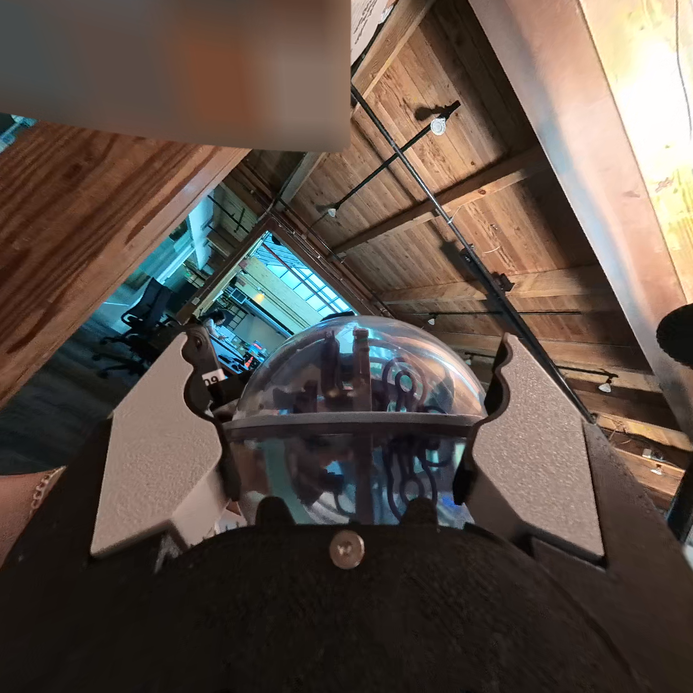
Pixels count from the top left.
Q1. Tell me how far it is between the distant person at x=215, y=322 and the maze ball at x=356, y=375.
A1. 5.20 m

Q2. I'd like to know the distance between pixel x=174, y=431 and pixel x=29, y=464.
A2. 2.02 m

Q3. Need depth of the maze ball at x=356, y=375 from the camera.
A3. 0.13 m

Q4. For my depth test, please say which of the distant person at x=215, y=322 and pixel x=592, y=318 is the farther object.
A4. the distant person at x=215, y=322

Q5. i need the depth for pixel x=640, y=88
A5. 1.26 m

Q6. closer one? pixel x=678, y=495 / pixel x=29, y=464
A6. pixel x=678, y=495

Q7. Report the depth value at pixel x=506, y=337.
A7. 0.12 m

